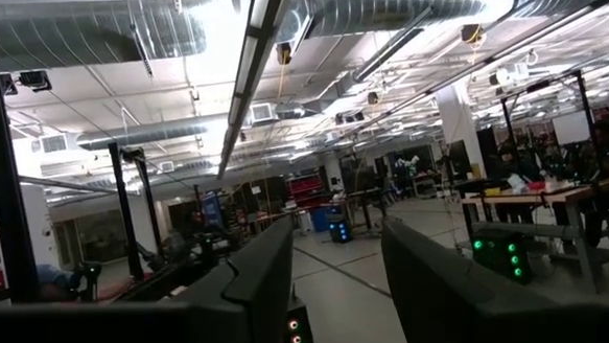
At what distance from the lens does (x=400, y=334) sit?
2.804 m

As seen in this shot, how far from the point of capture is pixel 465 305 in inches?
2.37

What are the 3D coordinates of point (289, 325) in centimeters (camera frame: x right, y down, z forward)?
(-11.2, 118.6, 259.9)

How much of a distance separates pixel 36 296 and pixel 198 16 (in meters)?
2.239

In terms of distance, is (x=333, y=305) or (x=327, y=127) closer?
(x=333, y=305)

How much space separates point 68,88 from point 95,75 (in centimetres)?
43.3

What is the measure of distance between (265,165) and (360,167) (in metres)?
1.740

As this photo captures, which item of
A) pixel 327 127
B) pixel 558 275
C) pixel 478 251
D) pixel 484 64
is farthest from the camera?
pixel 327 127

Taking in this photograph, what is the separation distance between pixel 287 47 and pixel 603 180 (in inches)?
121.64

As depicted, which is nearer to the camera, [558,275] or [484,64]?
[558,275]

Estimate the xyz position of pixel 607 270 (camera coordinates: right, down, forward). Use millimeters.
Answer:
(2763, 900, 3018)

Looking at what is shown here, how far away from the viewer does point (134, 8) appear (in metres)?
2.228

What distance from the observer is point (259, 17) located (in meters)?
1.895

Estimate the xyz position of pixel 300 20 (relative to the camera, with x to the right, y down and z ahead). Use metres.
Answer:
(-0.033, -1.225, 2.765)

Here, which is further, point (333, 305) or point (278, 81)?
point (278, 81)

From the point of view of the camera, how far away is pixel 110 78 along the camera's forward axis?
3975 mm

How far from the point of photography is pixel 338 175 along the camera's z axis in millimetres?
6267

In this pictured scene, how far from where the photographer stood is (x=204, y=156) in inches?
237.53

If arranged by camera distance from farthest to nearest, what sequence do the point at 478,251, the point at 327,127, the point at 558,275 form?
the point at 327,127 > the point at 478,251 > the point at 558,275

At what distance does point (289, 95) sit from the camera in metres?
5.923

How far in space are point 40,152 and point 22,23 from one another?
3459 millimetres

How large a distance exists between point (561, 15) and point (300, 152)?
4141 millimetres

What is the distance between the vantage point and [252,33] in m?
2.077
